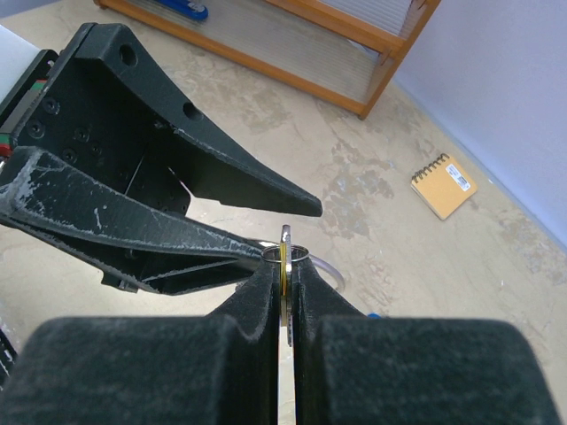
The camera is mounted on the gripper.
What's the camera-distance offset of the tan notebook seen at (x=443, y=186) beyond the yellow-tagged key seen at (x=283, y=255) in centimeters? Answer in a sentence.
The range offset of the tan notebook seen at (x=443, y=186) beyond the yellow-tagged key seen at (x=283, y=255) is 44.7 centimeters.
